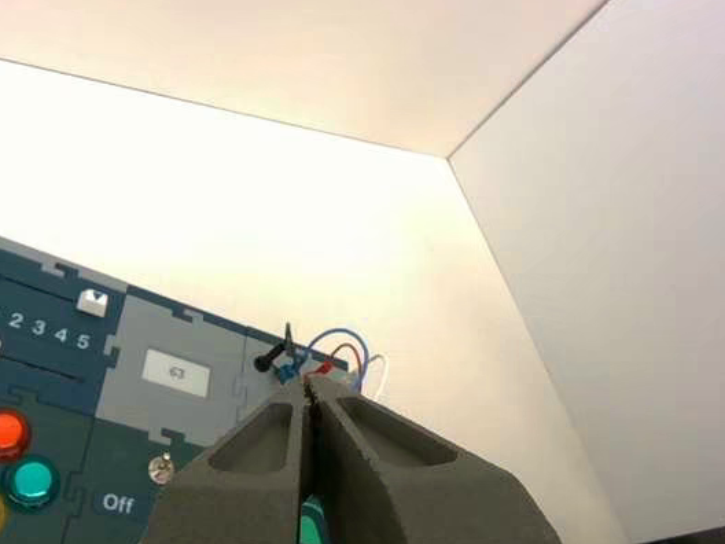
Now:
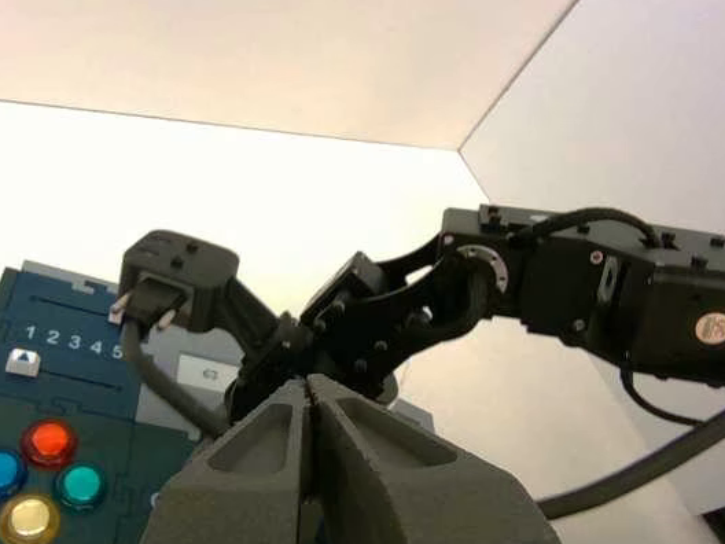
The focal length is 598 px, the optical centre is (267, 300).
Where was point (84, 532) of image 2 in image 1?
[30, 531]
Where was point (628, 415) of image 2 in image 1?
[582, 441]
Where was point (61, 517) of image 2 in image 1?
[7, 513]
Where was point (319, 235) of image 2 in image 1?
[301, 233]
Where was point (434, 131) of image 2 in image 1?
[427, 137]
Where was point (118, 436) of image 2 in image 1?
[76, 431]
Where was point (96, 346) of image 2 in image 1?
[61, 334]
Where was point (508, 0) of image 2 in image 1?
[517, 15]
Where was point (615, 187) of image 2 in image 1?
[598, 217]
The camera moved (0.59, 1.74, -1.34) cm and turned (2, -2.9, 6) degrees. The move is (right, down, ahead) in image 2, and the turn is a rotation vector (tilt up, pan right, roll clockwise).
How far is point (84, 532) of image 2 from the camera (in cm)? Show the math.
Same point in image 1: (30, 531)
Lens distortion: small
Corrected for the turn = (30, 531) rotated by (-2, 2.9, -6) degrees = (87, 573)
Disparity in y = 573 - 532 = 41 px
Pixels from centre = 573 - 300 = 273 px
Depth = (focal length * move down - pixels from centre * move ahead) / disparity = (598 * 1.74 - 273 * (-1.34)) / 41 = (1040.52 - (-365.82)) / 41 = 1406.34 / 41 = 34.3 cm
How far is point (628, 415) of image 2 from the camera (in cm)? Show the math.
Same point in image 1: (582, 441)
Lens distortion: small
Corrected for the turn = (582, 441) rotated by (-2, 2.9, -6) degrees = (639, 431)
Disparity in y = 431 - 415 = 16 px
Pixels from centre = 431 - 300 = 131 px
Depth = (focal length * move down - pixels from centre * move ahead) / disparity = (598 * 1.74 - 131 * (-1.34)) / 16 = (1040.52 - (-175.54)) / 16 = 1216.06 / 16 = 76.0 cm
